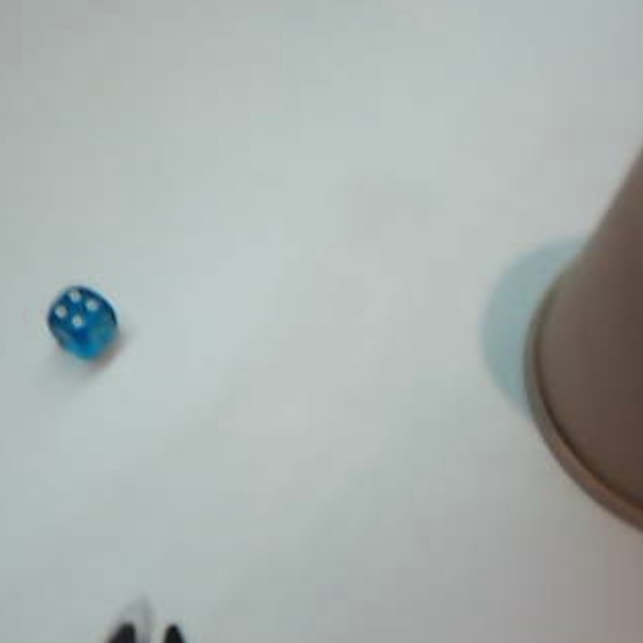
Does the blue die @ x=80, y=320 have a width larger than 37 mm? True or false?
false
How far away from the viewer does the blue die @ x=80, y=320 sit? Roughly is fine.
8 in
